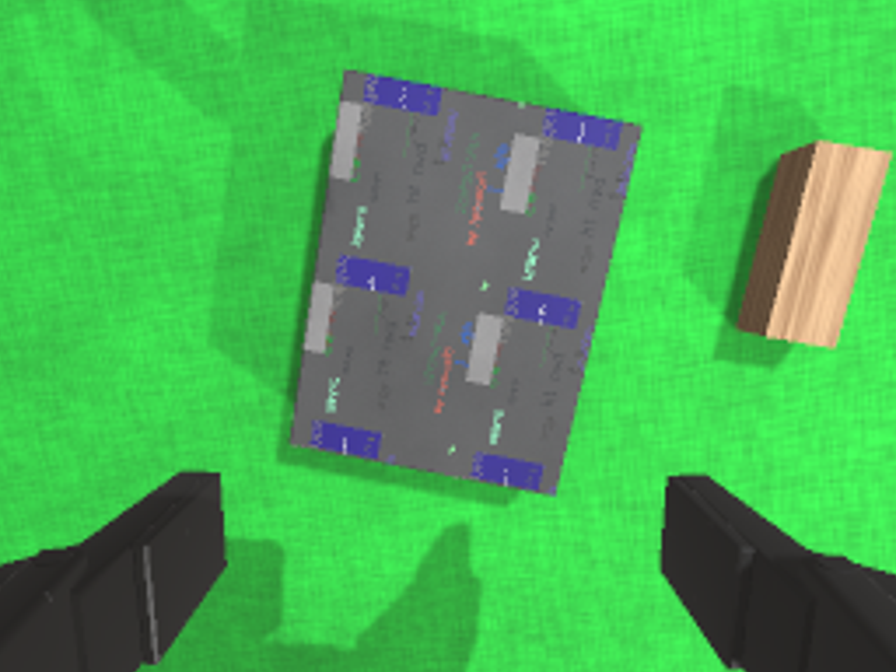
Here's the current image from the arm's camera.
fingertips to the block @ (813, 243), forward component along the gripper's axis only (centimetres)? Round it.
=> 10 cm
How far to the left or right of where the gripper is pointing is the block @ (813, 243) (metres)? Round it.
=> right by 0.12 m
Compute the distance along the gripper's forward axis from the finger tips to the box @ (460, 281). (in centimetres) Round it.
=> 9 cm
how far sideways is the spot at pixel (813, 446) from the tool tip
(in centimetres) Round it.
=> right by 15 cm
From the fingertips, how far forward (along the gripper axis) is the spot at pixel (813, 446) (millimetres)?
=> 118 mm
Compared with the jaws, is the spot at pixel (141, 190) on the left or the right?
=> left
